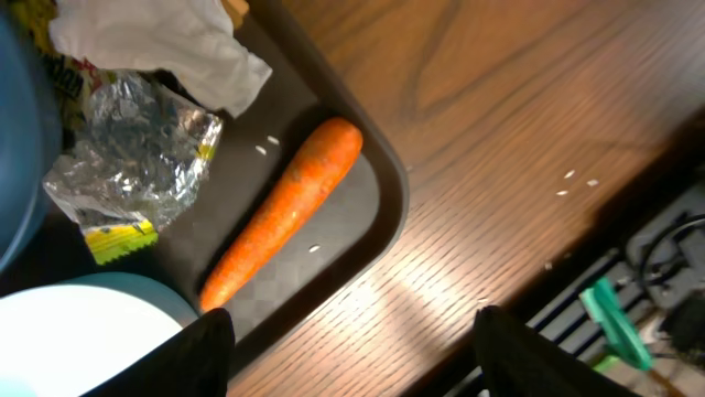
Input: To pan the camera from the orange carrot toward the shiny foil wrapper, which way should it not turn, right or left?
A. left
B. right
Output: B
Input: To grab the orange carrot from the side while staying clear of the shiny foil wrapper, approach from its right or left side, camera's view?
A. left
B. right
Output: B
